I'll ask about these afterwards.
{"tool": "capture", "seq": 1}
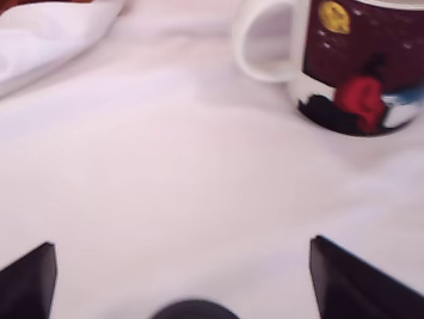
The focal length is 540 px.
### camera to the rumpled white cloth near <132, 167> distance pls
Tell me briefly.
About 249 millimetres.

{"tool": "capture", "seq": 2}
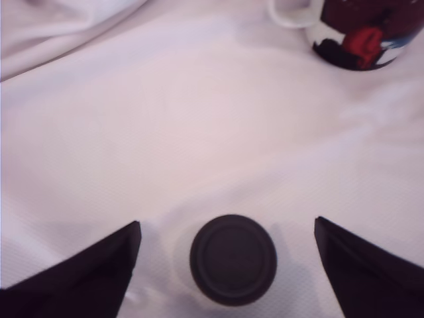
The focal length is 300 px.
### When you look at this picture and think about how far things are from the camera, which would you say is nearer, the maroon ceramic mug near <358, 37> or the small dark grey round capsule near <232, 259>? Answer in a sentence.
The closer one is the small dark grey round capsule.

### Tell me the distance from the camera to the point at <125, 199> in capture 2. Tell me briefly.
About 167 millimetres.

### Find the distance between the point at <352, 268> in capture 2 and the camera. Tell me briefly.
It's about 101 millimetres away.

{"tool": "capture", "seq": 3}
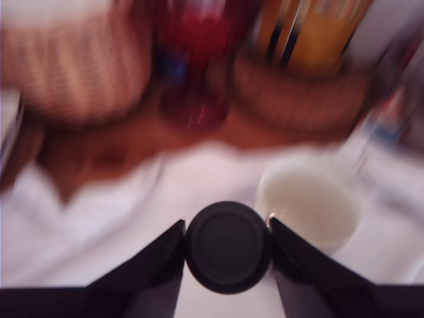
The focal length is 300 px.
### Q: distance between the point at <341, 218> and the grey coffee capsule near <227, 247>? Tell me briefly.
~283 millimetres

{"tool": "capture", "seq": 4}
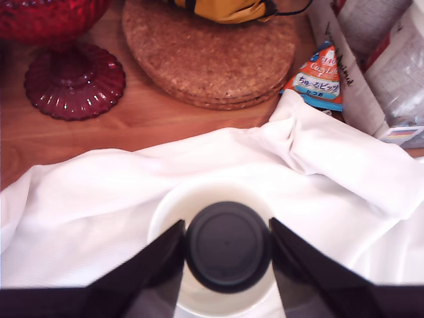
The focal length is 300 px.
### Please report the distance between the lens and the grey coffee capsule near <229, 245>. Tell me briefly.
The grey coffee capsule near <229, 245> sits about 109 millimetres away.

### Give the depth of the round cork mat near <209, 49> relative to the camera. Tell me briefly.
Looks like 312 millimetres.

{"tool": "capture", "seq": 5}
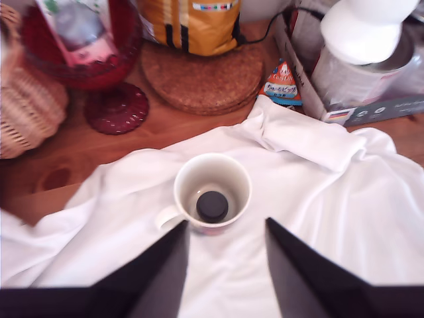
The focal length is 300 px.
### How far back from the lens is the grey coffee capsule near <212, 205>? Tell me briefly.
Roughly 352 millimetres from the viewpoint.

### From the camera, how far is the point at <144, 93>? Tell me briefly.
Depth: 459 millimetres.

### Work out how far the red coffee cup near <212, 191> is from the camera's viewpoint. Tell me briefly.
Maybe 366 millimetres.

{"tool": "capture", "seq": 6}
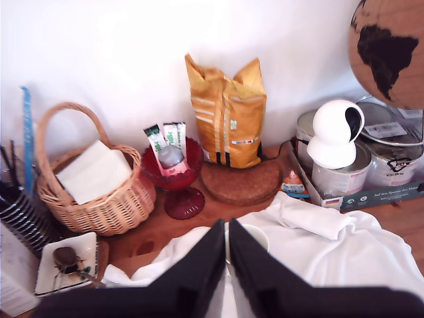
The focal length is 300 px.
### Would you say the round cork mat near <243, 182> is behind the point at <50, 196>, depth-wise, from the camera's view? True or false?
True

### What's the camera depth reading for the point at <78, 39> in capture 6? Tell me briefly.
I'd say 516 millimetres.

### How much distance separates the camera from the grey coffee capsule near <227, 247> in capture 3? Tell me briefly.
Its depth is about 110 millimetres.

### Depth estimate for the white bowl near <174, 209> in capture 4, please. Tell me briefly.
Somewhere near 191 millimetres.

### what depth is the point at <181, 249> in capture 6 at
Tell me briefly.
It's roughly 579 millimetres from the lens.

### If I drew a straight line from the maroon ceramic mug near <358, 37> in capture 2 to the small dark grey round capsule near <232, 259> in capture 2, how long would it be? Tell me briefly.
I'd say 150 millimetres.

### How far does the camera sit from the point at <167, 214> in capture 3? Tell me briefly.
I'd say 355 millimetres.

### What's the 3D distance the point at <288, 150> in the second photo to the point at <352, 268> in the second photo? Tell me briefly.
~88 millimetres

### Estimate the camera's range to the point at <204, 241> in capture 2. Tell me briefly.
It's roughly 120 millimetres from the lens.

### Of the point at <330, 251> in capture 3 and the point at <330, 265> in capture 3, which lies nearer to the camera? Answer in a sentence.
It looks like the point at <330, 265> in capture 3 is nearer.

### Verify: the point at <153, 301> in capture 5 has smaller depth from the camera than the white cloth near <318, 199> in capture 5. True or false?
True

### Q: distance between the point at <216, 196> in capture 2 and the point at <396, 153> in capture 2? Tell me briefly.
It comes to 109 millimetres.

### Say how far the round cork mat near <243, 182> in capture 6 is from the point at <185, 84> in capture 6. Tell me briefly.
About 246 millimetres.

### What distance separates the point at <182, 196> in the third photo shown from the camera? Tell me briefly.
Maybe 378 millimetres.

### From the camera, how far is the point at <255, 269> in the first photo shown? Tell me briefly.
The depth is 217 millimetres.

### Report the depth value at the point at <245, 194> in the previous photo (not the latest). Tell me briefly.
Roughly 326 millimetres from the viewpoint.

